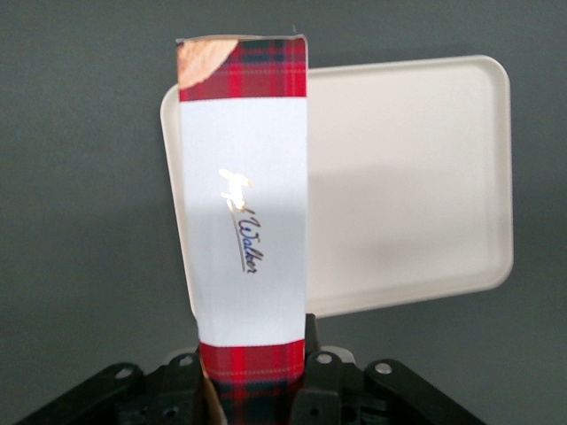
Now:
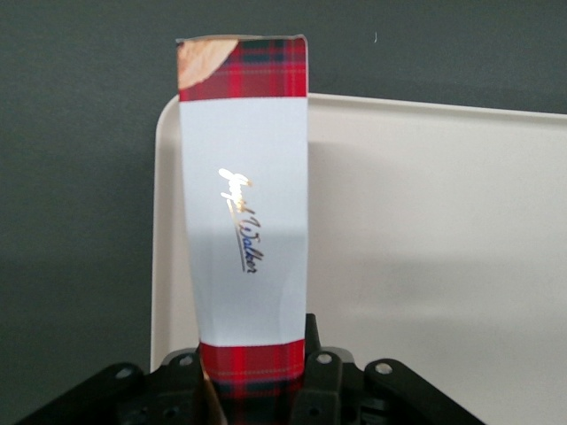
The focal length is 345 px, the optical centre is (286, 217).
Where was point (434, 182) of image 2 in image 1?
[344, 109]
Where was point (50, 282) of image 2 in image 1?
[105, 221]
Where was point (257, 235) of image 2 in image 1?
moved
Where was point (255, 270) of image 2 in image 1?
moved
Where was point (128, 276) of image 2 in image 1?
[155, 209]
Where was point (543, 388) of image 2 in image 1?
[444, 235]
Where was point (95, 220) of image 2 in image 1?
[125, 176]
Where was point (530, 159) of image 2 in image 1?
[406, 82]
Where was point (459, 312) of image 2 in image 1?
[378, 194]
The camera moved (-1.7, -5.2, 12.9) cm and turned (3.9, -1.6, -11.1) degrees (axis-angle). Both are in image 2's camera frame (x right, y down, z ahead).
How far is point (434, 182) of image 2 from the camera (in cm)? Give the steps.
Same point in image 1: (344, 109)
Lens distortion: small
Without the rotation = (344, 109) rotated by (-3.9, 1.6, 11.1) degrees = (370, 147)
Shift in x = 370 - 434 = -64 px
Pixels from centre = 370 - 286 = 84 px
Depth = (focal length * move right - pixels from centre * move ahead) / shift = (345 * (-1.7) - 84 * 12.9) / (-64) = (-586.5 - 1083.6) / (-64) = -1670.1 / (-64) = 26.1 cm
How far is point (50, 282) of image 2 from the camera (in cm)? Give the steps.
Same point in image 1: (105, 221)
Lens distortion: small
Without the rotation = (105, 221) rotated by (-3.9, 1.6, 11.1) degrees = (117, 211)
Shift in y = 211 - 282 = -71 px
Pixels from centre = 211 - 217 = -6 px
Depth = (focal length * move down - pixels from centre * move ahead) / shift = (345 * (-5.2) - (-6) * 12.9) / (-71) = (-1794 - (-77.4)) / (-71) = -1716.6 / (-71) = 24.2 cm
